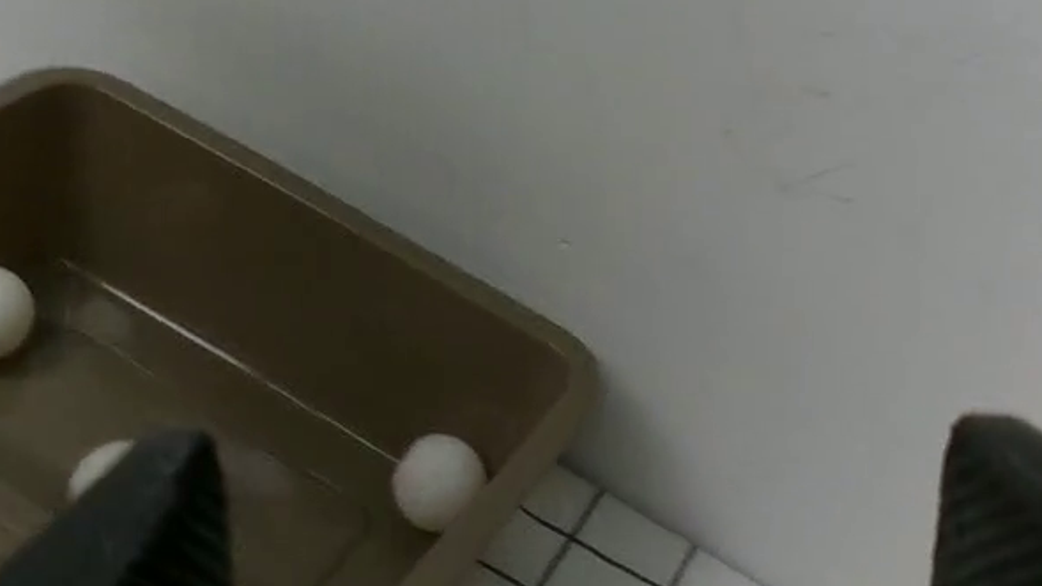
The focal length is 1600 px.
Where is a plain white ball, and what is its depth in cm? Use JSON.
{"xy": [441, 473], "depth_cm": 68.0}
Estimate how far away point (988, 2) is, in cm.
57.9
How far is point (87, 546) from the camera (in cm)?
9.5
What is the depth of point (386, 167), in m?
0.741
